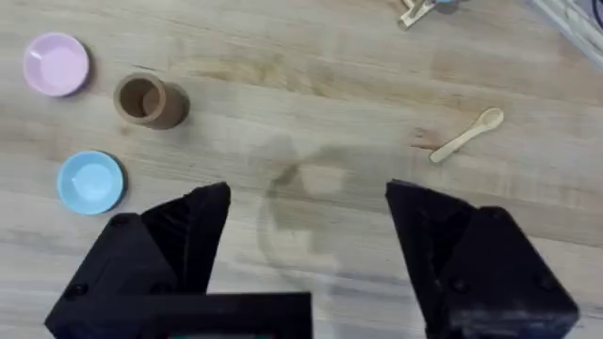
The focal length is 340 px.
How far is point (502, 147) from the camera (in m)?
0.448
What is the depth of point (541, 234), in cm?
44.7
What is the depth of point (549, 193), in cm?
44.8
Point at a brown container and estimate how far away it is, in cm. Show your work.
Pixel: (147, 100)
Edge pixels: (139, 124), (161, 81)
Size in the image = √((161 − 139)² + (124 − 81)²) = 48 px
Real size ≈ 5.4 cm
Depth = focal length × real size ÷ size in the image = 340 × 5.4 ÷ 48 = 38.3 cm
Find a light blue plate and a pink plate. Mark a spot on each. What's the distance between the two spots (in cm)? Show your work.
Light blue plate: at (90, 174), depth ≈ 42.9 cm
Pink plate: at (55, 62), depth ≈ 43.0 cm
Offset in the image plane ≈ 14.8 cm
Depth offset = 43.0 − 42.9 = 0.1 cm
Straight-line distance = √(offset in the image plane² + depth offset²) = √(14.8² + 0.1²) = 14.8 cm
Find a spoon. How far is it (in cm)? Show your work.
Pixel: (491, 119)
Edge pixels: (429, 156), (503, 112)
Size in the image = √((503 − 429)² + (156 − 112)²) = 86 px
Real size ≈ 11.1 cm
Depth = focal length × real size ÷ size in the image = 340 × 11.1 ÷ 86 = 43.9 cm
